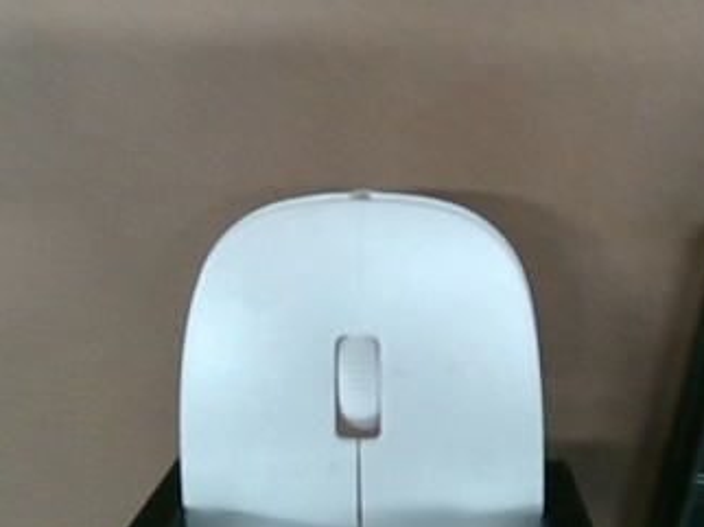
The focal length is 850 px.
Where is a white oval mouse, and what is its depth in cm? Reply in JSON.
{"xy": [361, 405], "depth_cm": 12.7}
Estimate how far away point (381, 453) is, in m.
0.127
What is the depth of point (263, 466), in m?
0.127
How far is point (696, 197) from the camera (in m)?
0.147
